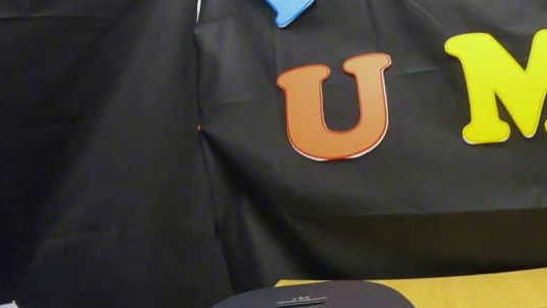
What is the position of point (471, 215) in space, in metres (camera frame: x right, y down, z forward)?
(0.424, 0.136, 0.600)

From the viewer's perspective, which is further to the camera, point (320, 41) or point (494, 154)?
point (320, 41)

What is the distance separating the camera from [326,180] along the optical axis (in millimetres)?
779

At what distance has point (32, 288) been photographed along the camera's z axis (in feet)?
1.976

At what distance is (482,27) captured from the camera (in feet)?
1.926

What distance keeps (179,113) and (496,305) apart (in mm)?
1011

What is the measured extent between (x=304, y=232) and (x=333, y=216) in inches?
3.83

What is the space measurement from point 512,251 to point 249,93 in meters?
0.843

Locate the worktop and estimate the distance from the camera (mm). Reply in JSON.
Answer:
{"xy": [526, 289], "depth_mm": 453}

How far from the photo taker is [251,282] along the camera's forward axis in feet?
2.969

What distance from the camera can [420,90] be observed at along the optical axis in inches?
27.26

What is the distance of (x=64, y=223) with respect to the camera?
71.0cm

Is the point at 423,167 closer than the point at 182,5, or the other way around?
the point at 423,167

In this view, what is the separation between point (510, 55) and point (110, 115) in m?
1.012

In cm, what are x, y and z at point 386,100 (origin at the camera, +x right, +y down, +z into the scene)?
(26.2, -15.1, 73.9)

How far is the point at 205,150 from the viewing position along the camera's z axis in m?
0.994

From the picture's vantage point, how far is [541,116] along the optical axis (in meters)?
0.515

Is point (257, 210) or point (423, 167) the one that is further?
point (257, 210)
